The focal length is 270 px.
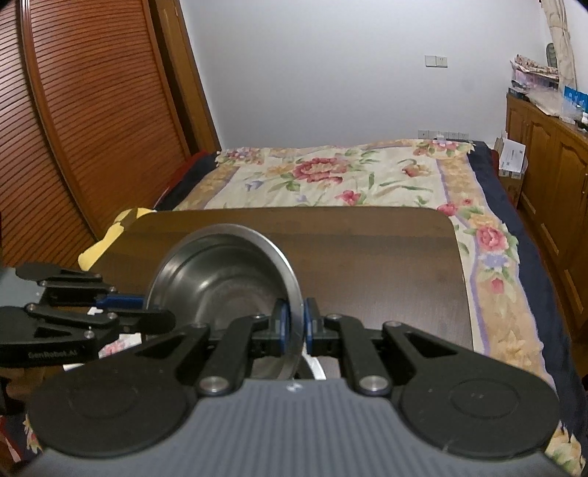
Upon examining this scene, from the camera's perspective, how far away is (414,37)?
1.346 meters

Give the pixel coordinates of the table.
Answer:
(368, 257)

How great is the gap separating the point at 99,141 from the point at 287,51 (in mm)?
1522

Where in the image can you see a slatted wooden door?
(74, 128)

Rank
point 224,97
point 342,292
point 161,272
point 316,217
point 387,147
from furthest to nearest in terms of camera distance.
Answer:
1. point 224,97
2. point 387,147
3. point 316,217
4. point 342,292
5. point 161,272

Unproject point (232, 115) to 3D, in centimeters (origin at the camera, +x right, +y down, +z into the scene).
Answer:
(-57.3, -110.7, 218.0)

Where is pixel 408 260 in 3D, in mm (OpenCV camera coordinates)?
(138, 25, 315)

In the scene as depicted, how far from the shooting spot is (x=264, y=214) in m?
0.463

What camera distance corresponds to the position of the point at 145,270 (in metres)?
0.409

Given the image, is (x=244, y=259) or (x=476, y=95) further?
(x=476, y=95)

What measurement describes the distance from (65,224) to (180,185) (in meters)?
0.604

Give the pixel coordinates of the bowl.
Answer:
(221, 279)

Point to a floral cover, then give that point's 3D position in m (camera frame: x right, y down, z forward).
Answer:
(331,176), at (0.144, -0.267, 1.108)

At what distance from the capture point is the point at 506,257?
1.898ft

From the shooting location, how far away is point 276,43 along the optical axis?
165.3 cm

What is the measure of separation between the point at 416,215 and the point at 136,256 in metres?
0.492

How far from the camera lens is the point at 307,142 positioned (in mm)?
2164

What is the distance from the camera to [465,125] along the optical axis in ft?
5.343

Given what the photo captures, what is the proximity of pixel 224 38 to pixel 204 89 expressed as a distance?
52.2 cm

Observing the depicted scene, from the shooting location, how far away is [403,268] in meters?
0.308

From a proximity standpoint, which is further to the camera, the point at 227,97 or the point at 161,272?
the point at 227,97
